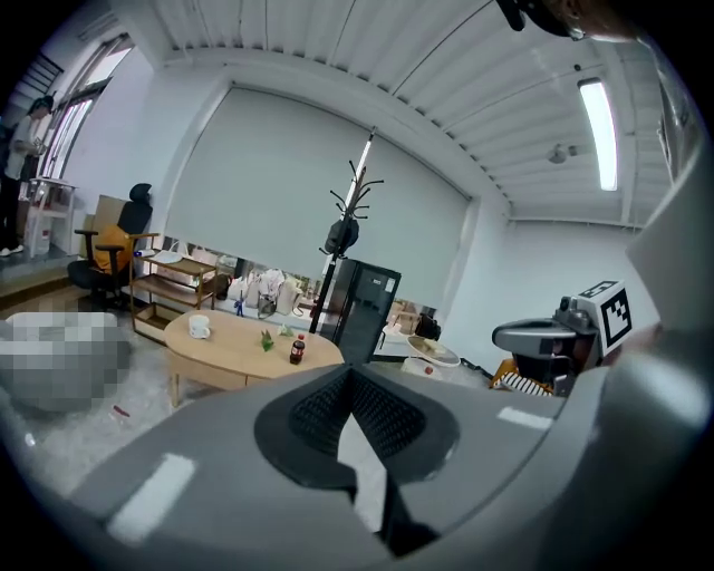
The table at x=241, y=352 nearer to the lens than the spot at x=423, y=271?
Yes
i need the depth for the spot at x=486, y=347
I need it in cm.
~231.6cm
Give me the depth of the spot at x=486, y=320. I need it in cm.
~244.9cm
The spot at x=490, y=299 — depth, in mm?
~2479mm
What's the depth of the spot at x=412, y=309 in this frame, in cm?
~220.2cm
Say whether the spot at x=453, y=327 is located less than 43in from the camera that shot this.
No
